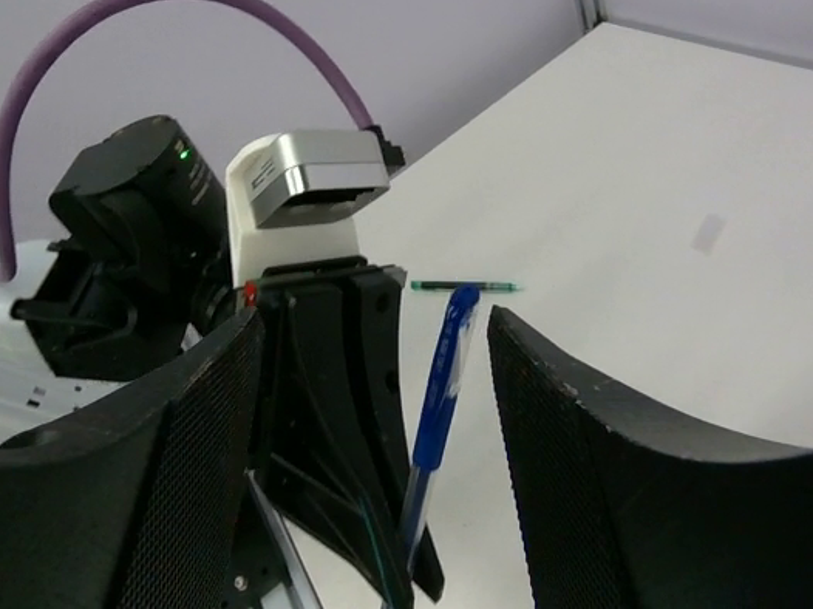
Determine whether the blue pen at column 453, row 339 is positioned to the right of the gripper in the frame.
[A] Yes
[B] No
A
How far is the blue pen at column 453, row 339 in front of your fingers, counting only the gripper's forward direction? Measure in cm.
1.4 centimeters
